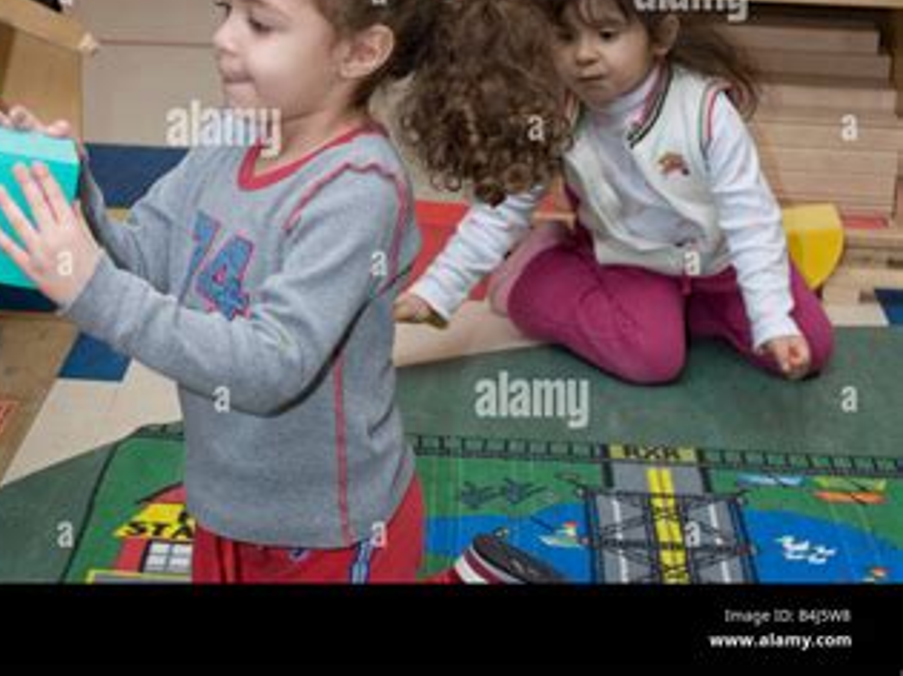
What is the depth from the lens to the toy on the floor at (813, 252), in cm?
314.6
